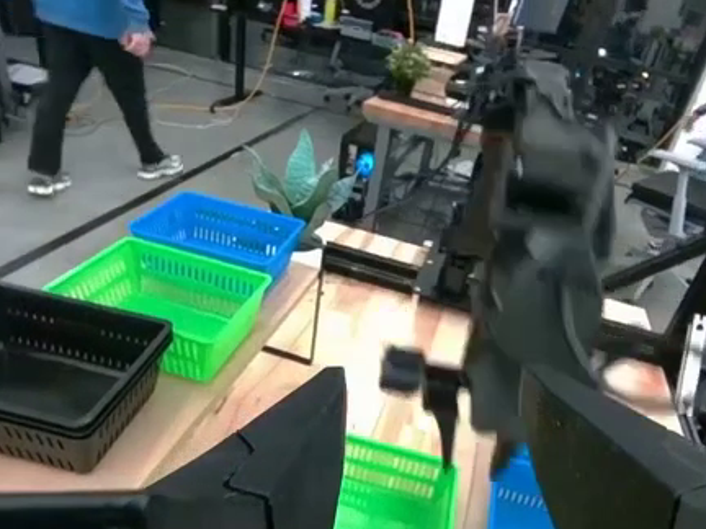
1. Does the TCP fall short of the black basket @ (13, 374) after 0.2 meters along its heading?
yes
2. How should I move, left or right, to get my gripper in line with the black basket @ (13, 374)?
left
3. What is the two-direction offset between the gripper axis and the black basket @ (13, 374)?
left 0.290 meters and down 0.134 meters
